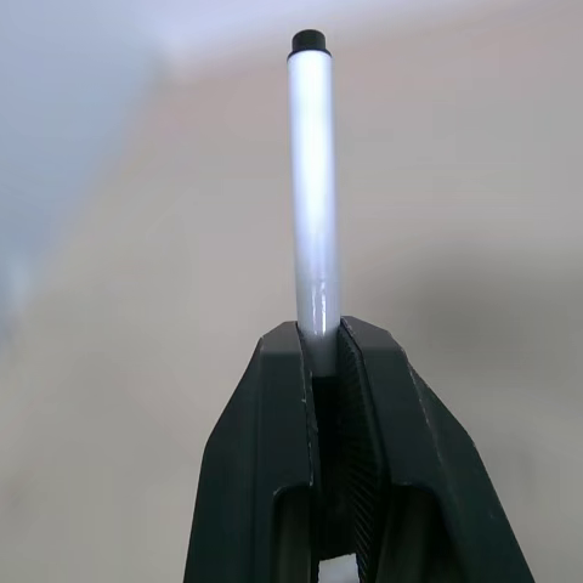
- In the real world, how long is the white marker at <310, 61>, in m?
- Roughly 0.07 metres.
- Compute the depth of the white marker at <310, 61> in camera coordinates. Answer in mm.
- Roughly 97 millimetres.
